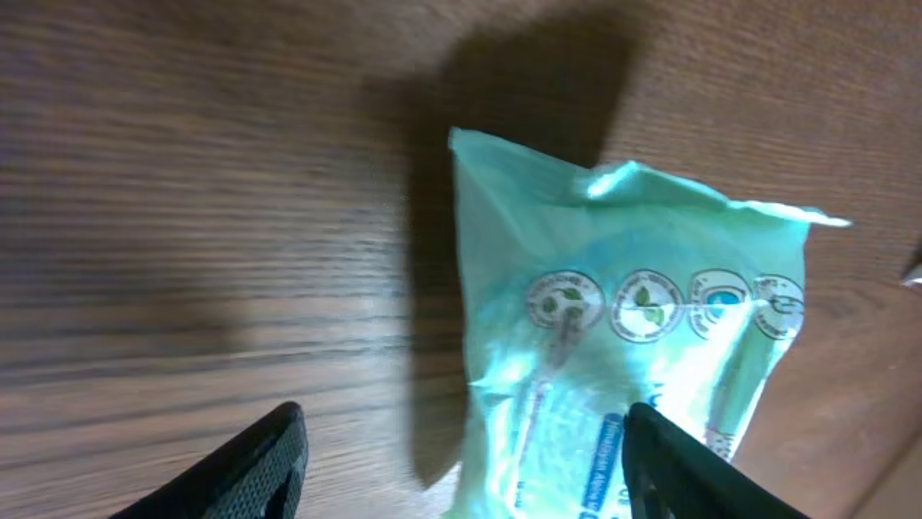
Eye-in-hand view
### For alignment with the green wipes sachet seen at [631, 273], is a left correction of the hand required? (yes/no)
No.

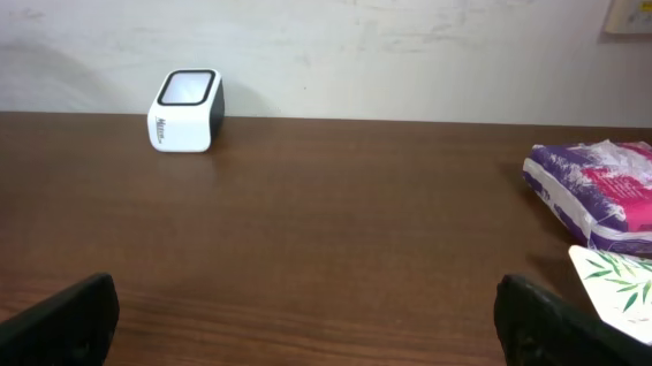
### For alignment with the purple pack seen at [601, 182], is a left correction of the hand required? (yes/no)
No.

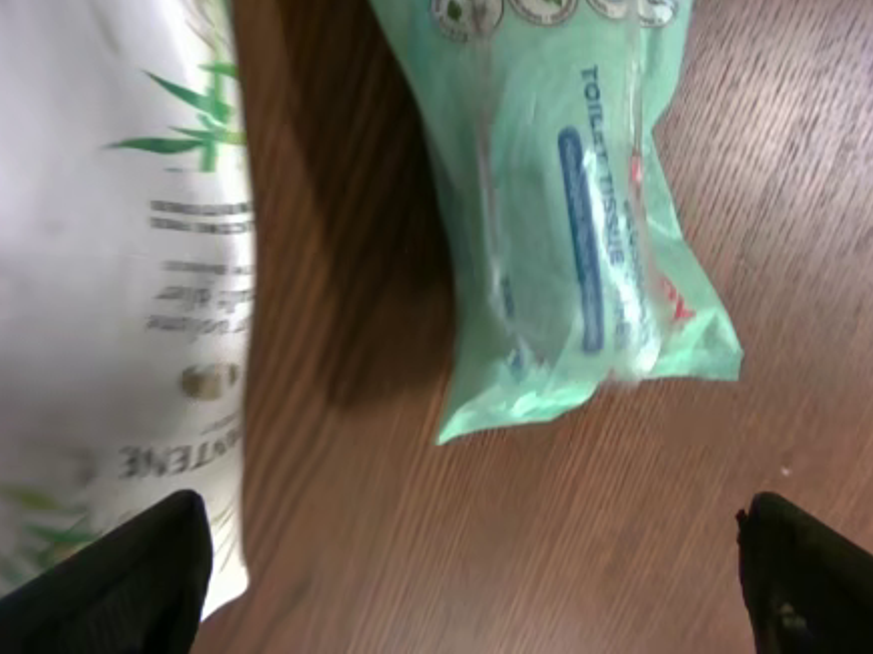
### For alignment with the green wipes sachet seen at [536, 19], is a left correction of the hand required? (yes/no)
No.

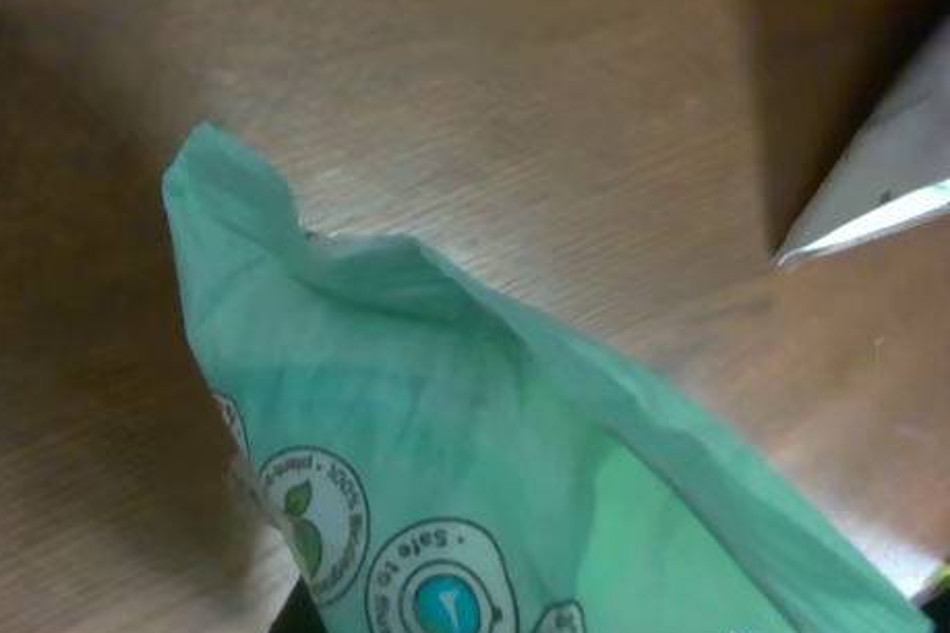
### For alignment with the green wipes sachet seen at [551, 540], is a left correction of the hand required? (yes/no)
No.

